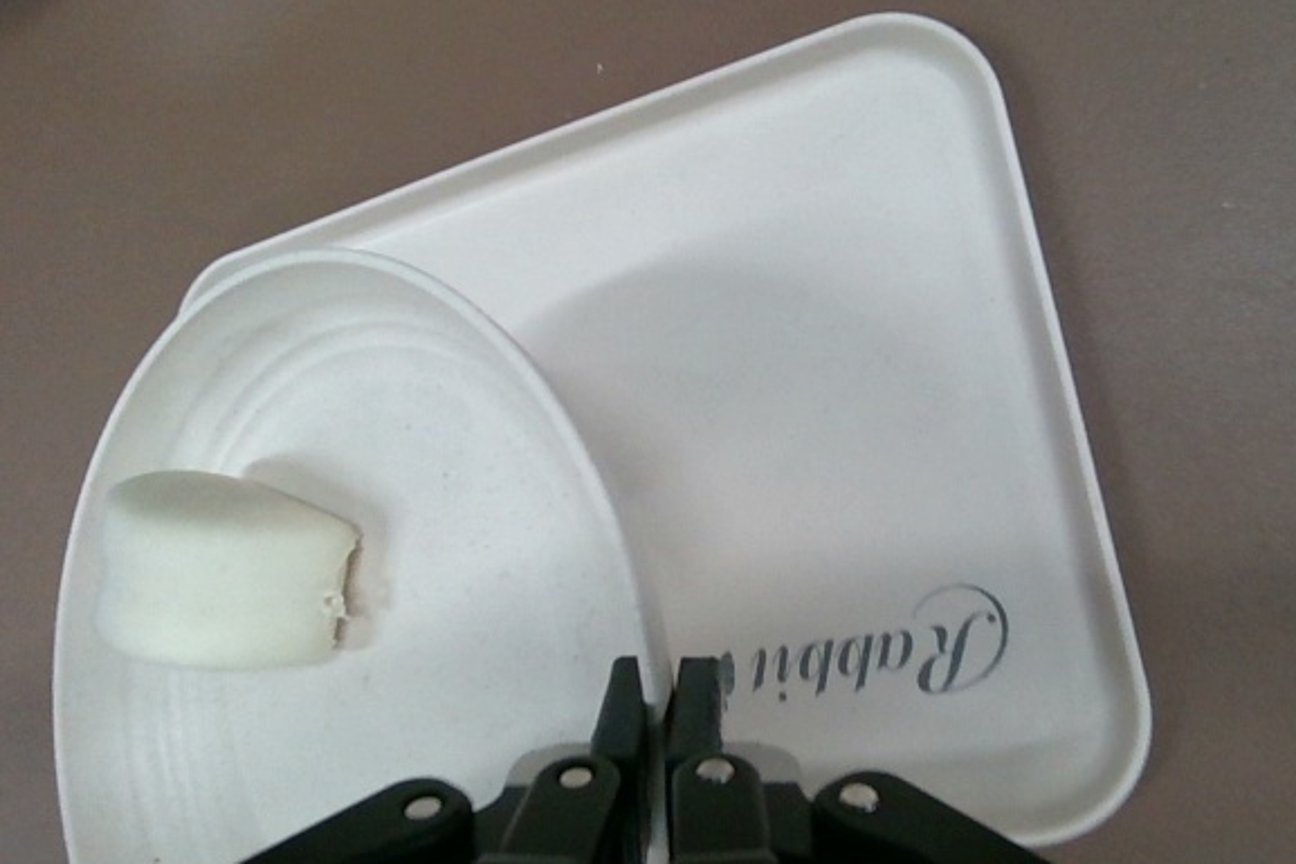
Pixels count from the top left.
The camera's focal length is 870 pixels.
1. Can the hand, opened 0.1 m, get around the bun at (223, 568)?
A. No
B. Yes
B
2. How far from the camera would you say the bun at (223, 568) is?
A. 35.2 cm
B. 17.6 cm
B
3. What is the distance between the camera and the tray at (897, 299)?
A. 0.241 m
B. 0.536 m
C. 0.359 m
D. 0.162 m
A
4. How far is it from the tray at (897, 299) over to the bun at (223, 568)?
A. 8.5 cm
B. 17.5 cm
B
